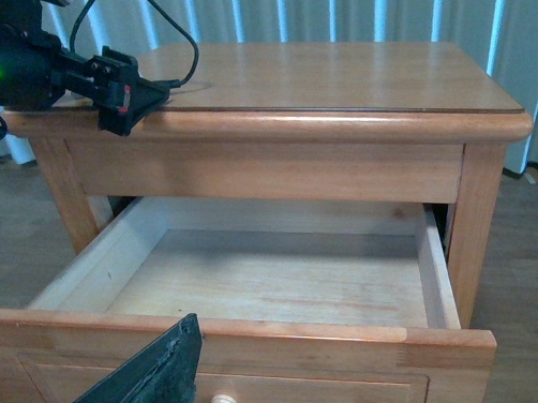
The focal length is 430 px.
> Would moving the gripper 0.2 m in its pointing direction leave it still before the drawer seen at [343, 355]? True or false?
False
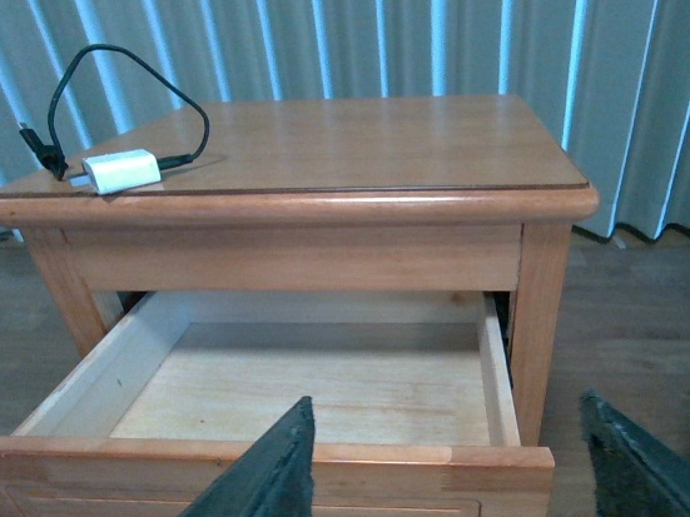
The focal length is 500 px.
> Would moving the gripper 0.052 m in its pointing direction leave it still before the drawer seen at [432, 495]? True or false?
True
